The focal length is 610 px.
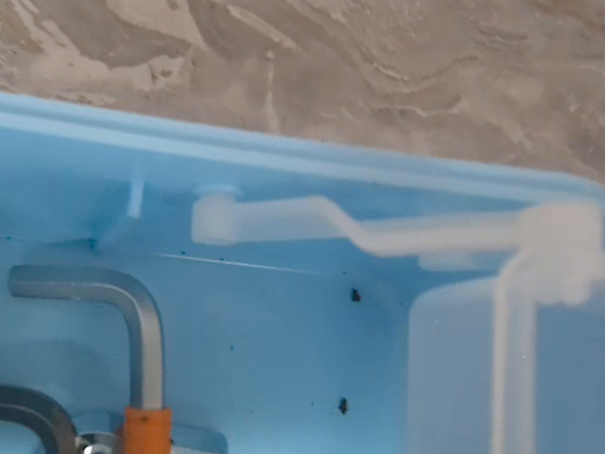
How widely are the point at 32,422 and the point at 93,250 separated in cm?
4.5

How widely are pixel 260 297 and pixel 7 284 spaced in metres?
0.071

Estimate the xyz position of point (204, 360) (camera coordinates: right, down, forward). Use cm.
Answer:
(-2.7, 3.4, 16.7)

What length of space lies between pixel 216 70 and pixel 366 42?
4.9 cm

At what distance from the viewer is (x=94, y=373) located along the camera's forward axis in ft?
0.499

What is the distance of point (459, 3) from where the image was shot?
22.2cm

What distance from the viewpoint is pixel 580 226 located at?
9.7 centimetres

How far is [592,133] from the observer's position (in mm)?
234

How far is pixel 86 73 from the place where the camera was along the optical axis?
0.166m

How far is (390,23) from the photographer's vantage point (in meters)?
0.211

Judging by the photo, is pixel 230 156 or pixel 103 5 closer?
pixel 230 156

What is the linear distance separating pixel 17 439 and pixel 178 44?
0.114m

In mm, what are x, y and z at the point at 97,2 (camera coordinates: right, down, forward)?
(-59, -62, 171)

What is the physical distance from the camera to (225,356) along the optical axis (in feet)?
0.556

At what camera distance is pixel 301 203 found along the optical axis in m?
0.109

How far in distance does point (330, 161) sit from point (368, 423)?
0.098 meters

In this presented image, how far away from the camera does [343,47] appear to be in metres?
0.203

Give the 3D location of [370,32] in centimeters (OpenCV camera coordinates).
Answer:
(1.7, -5.6, 20.7)

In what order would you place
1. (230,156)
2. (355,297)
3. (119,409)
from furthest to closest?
(355,297), (119,409), (230,156)

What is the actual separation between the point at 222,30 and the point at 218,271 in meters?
0.068

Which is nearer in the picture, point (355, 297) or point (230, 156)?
point (230, 156)

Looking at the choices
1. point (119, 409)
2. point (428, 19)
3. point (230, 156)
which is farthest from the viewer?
point (428, 19)
